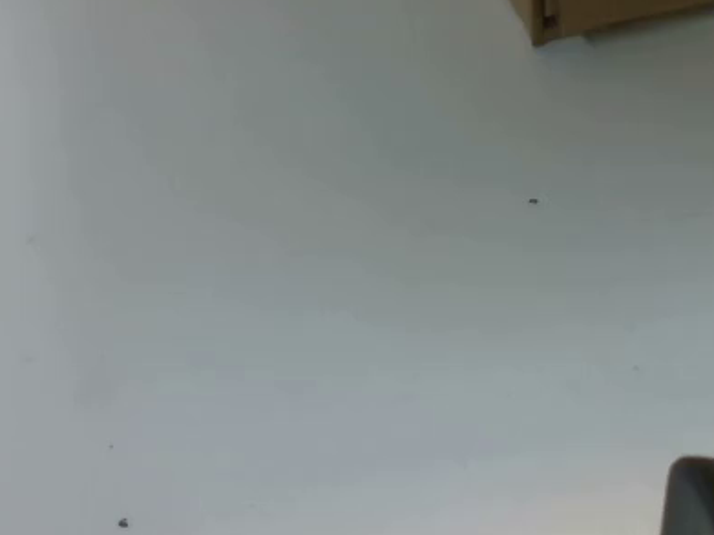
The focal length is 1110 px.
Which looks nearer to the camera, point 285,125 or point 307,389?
point 307,389

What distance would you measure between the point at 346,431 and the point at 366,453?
11mm

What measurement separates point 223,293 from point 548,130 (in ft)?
0.441

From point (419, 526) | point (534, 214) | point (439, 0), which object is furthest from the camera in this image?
point (439, 0)

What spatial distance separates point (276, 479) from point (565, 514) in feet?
0.252

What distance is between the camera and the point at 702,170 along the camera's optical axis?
0.375 m

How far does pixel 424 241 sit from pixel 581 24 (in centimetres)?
13.5

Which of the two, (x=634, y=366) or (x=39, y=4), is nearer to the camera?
(x=634, y=366)

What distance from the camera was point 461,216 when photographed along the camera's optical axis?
37.6 centimetres

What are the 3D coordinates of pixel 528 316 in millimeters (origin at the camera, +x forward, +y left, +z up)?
(334, -51, -15)

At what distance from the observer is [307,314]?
0.350 meters

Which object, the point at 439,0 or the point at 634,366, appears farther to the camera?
the point at 439,0

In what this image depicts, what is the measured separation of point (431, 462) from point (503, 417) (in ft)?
0.080

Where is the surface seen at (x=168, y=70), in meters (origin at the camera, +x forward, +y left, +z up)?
(0.488, 0.082, 0.086)

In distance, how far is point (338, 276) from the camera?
1.186ft

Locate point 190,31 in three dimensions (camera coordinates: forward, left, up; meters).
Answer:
(0.512, 0.076, 0.108)

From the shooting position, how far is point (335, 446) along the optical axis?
30.5 centimetres

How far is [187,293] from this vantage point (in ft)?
1.203

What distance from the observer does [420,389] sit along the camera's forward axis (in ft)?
1.040

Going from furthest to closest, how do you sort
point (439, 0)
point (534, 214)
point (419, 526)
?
point (439, 0) → point (534, 214) → point (419, 526)

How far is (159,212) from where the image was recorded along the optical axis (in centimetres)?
40.5

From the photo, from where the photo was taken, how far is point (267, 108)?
45.0cm

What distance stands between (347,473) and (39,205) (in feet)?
0.621
